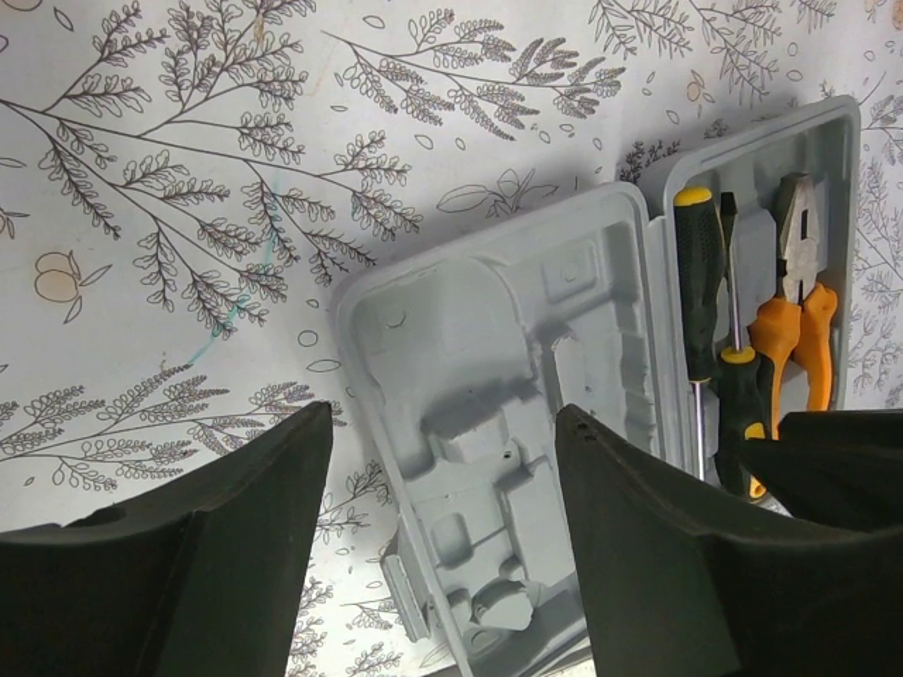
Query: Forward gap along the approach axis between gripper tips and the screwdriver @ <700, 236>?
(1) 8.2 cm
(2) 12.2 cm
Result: 1
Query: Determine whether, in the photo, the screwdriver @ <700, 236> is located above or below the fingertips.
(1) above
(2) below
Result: 1
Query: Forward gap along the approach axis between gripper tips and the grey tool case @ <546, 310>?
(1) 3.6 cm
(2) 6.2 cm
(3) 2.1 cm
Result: 2
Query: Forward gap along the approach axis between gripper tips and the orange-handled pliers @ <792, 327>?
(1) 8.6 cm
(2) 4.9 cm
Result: 1
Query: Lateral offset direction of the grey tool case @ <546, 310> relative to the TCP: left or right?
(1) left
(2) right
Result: 2
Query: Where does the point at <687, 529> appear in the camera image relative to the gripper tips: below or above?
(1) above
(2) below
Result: 2
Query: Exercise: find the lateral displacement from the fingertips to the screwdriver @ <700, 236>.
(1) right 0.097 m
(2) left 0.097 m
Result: 1
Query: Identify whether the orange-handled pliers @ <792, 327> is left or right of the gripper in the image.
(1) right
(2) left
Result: 1
